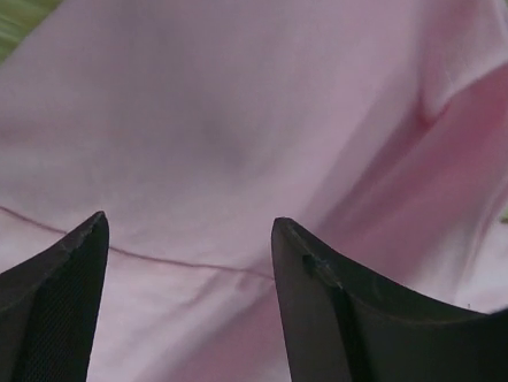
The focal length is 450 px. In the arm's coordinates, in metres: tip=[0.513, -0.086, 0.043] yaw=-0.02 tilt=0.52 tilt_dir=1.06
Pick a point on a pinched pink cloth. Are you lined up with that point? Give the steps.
Pinched pink cloth: at (302, 55)
Going straight down, the gripper lands at: (178, 193)
Gap right in the image ≈ 0.044 m
Gap up in the image ≈ 0.049 m
Image right, in the arm's axes = (cos(yaw), sin(yaw)) = (cos(-0.02), sin(-0.02)) = (1.000, -0.020)
Image up, in the arm's axes = (-sin(yaw), cos(yaw)) = (0.020, 1.000)
Move = gap right × image right + gap up × image up = 0.044 × (1.000, -0.020) + 0.049 × (0.020, 1.000) = (0.045, 0.048) m
New position = tip + move = (0.513, -0.086) + (0.045, 0.048) = (0.558, -0.038) m
Length of the move = √(0.045² + 0.048²) = 0.066 m
Lined up (within 0.02 m)? 0.066 ≥ 0.02, so no
